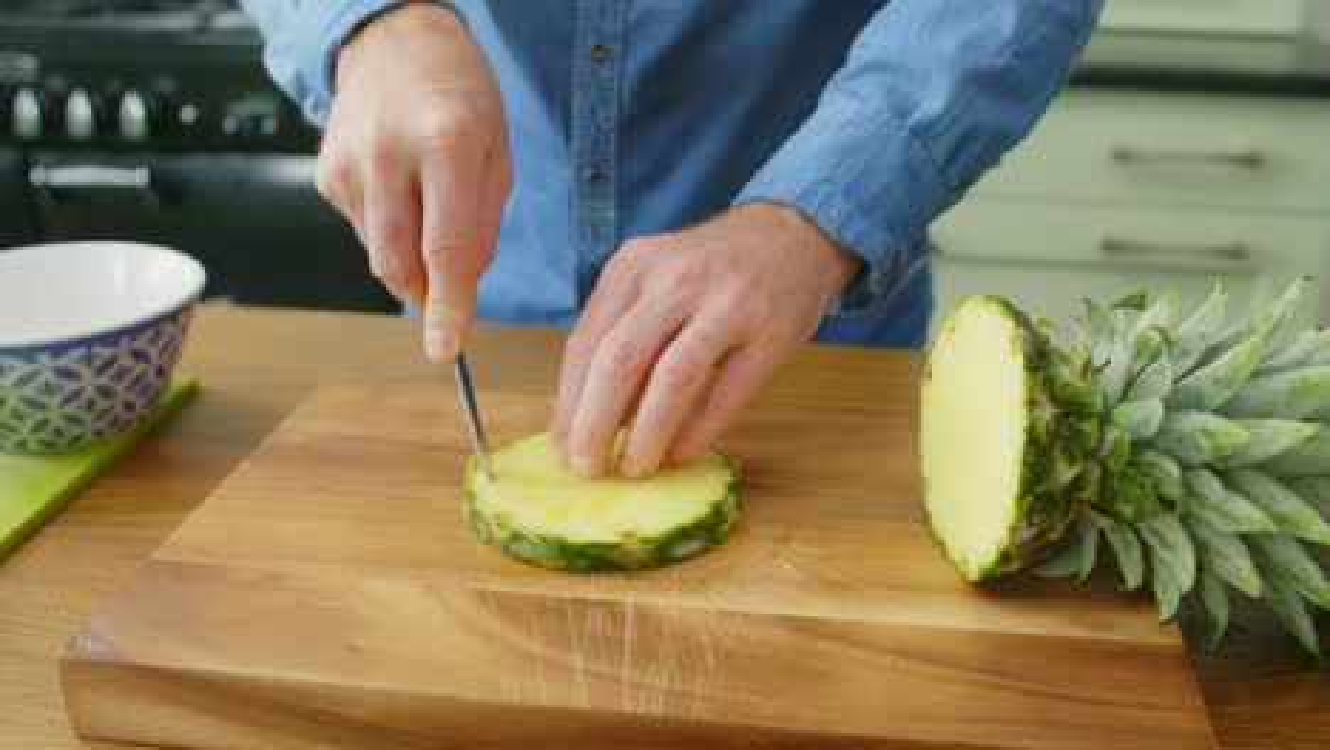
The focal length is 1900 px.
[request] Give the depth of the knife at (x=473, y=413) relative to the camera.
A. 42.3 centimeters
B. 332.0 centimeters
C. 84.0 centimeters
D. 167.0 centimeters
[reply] C
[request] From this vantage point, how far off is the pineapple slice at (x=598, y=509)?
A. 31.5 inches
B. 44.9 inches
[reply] A
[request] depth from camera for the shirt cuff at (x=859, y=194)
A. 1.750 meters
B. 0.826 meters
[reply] B
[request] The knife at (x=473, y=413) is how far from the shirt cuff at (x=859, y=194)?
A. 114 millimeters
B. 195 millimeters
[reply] B
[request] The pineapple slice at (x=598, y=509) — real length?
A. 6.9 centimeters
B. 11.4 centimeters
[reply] B
